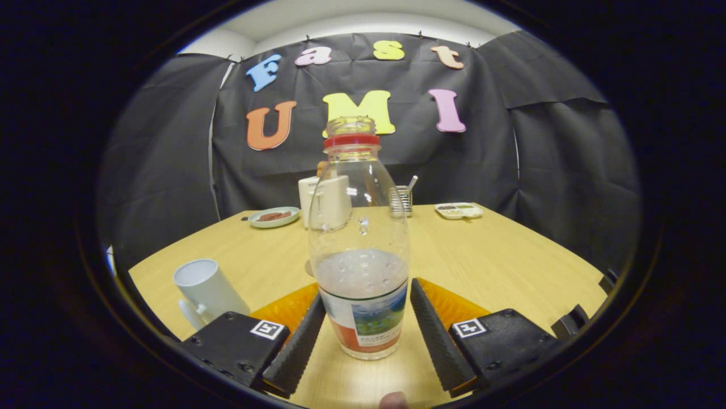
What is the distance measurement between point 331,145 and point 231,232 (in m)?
0.657

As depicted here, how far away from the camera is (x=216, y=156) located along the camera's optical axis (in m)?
0.843

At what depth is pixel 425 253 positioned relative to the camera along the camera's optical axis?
0.358m

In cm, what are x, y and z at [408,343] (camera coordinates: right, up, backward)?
(4.6, -17.6, -16.0)

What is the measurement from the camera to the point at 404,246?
0.109 meters

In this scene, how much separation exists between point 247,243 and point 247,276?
0.186m

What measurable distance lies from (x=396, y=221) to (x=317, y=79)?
112.5 centimetres

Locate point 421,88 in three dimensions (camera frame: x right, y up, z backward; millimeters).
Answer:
(271, 723, -726)

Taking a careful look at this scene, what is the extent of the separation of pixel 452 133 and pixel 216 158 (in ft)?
4.512

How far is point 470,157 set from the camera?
765 millimetres

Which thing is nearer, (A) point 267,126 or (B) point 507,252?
(B) point 507,252

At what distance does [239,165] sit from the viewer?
33.27 inches

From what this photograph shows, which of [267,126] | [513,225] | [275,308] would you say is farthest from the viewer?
[267,126]

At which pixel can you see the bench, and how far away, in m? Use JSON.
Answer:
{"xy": [498, 261], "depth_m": 0.282}

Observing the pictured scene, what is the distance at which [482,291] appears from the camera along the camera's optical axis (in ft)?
0.724

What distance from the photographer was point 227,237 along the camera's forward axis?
48.4 cm

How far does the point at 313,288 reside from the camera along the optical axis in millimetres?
132

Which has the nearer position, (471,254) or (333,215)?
(333,215)
